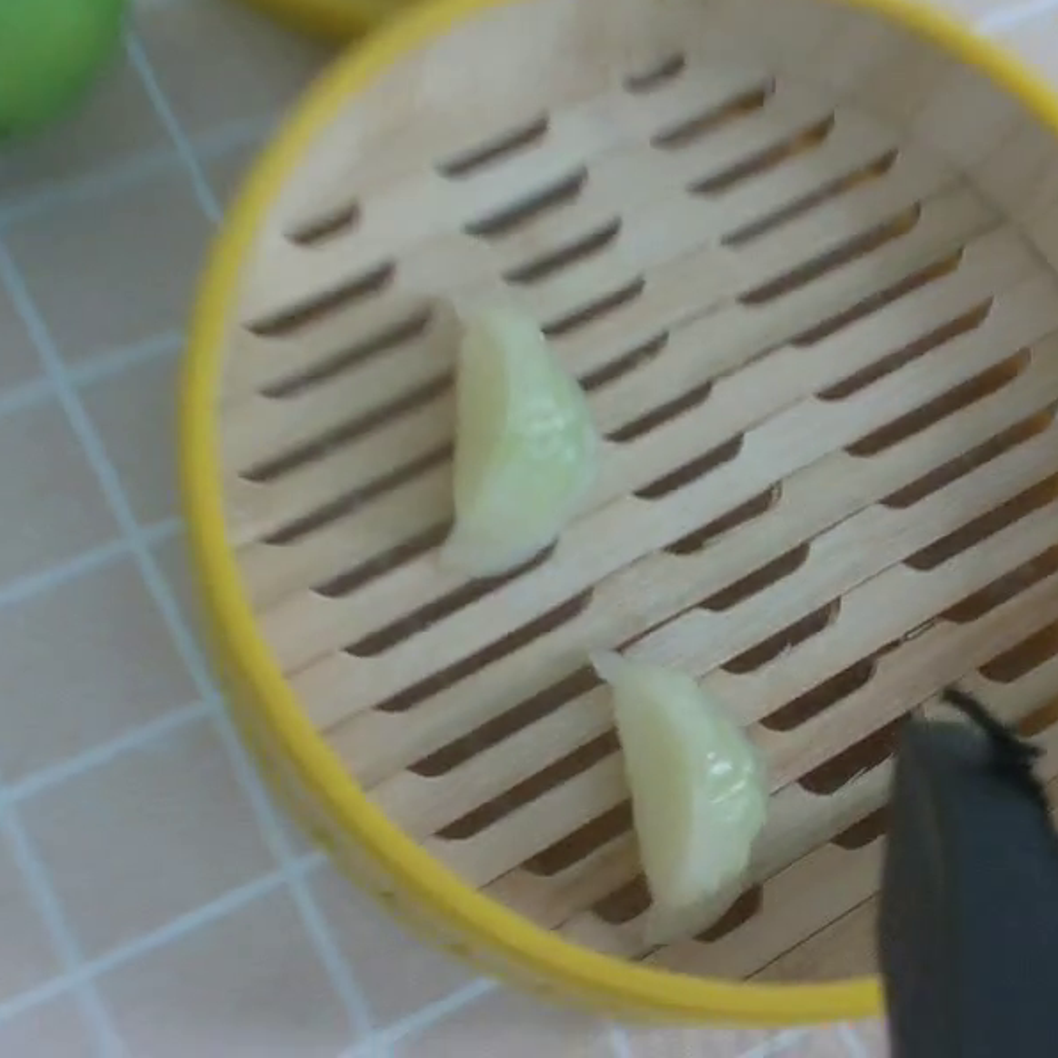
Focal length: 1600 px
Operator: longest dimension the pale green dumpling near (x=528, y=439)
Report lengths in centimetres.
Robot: It comes to about 5.0 cm.
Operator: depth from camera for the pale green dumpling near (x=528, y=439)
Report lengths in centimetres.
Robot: That's 31.6 cm.
